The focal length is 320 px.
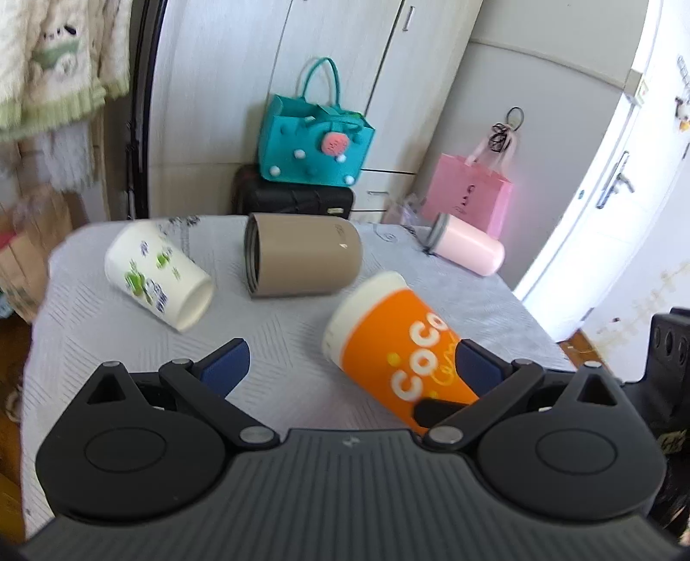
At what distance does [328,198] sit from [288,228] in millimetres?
659

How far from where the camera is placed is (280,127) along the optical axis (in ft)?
2.392

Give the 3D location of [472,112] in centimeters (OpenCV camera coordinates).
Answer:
(46.9, -58.7, 105.3)

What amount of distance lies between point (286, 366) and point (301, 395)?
28 mm

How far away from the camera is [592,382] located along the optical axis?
2.91 inches

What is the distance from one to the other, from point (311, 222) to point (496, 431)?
257 millimetres

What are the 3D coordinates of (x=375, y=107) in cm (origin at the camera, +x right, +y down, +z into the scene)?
(9.5, -55.5, 101.9)

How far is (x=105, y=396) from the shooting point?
70 mm

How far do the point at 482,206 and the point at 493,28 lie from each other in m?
0.733

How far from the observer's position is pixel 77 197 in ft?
2.518

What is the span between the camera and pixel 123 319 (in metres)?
0.226

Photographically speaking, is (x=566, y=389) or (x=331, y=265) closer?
(x=566, y=389)

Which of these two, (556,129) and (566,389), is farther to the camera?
(556,129)

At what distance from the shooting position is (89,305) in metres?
0.219

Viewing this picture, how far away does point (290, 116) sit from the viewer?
788 millimetres

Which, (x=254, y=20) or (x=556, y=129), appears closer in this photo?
(x=254, y=20)

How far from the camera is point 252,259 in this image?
11.92 inches

